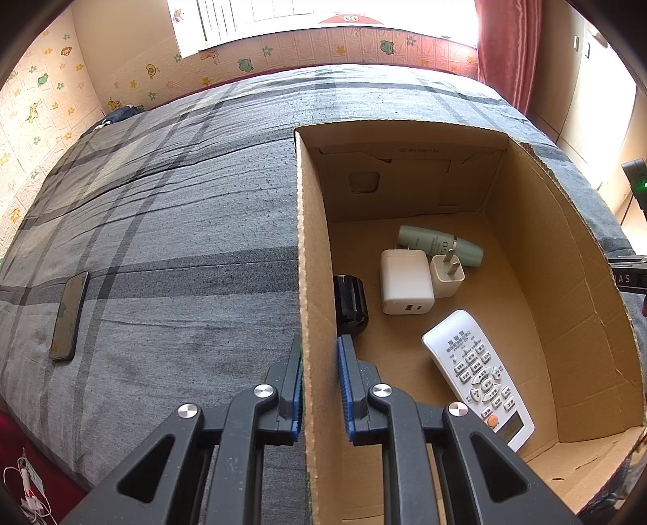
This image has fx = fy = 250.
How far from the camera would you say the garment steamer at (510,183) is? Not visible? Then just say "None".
None
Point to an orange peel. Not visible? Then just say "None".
None
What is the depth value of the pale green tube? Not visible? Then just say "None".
The depth is 21.2 cm.
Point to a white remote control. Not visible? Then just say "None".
(477,371)
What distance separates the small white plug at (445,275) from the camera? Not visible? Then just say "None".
The camera is 18.6 cm from the small white plug at (445,275).
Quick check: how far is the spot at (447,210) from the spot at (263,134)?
Just about 35.8 cm.
